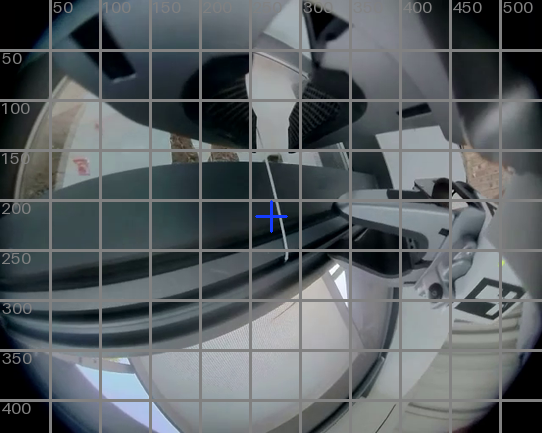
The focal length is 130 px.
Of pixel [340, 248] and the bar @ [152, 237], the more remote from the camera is pixel [340, 248].
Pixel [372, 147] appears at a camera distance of 334 mm.
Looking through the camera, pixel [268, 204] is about 116 mm away.
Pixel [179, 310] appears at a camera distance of 57 mm.
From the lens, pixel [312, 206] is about 147 mm away.
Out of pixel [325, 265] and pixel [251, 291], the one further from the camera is pixel [325, 265].
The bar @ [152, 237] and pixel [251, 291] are 77 mm apart.
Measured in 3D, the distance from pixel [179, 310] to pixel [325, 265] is 138 mm.
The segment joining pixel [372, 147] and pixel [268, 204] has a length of 459 mm.
